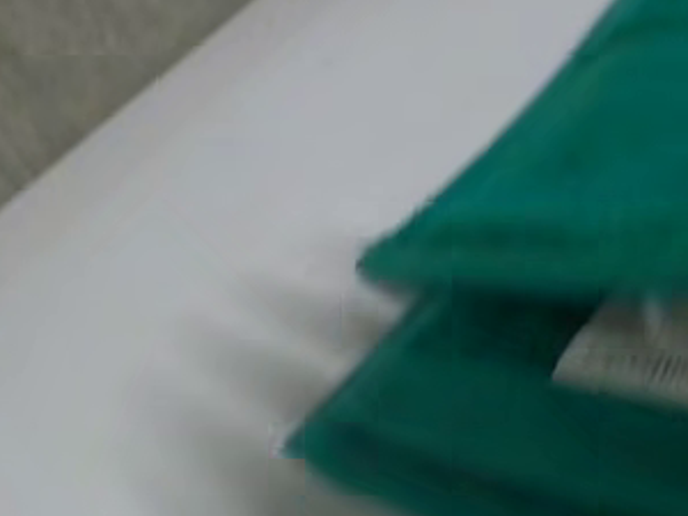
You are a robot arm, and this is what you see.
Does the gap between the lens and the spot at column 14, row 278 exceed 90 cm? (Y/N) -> N
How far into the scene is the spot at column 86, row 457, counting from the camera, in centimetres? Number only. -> 37.0
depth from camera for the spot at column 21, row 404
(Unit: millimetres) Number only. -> 420
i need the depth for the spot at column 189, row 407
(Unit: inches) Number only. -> 14.4
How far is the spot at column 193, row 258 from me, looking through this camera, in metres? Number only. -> 0.447
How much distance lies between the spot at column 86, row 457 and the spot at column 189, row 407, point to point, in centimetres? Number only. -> 4.8
